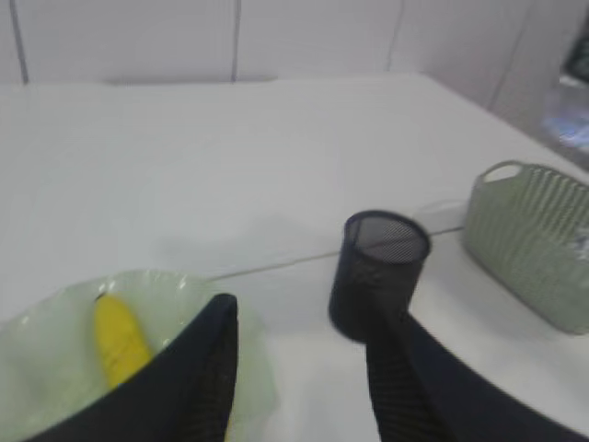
Is the statement 'the bottle at 567,106 is to the right of the gripper, as the camera sees it' false or true?
true
If the wrist camera rolled 180 degrees about its lens axis, on which side of the bottle at 567,106 would the banana at 123,349 appear, right or left?
right
If the banana at 123,349 and the bottle at 567,106 were towed in a line straight toward the camera, would the banana at 123,349 be in front?
no
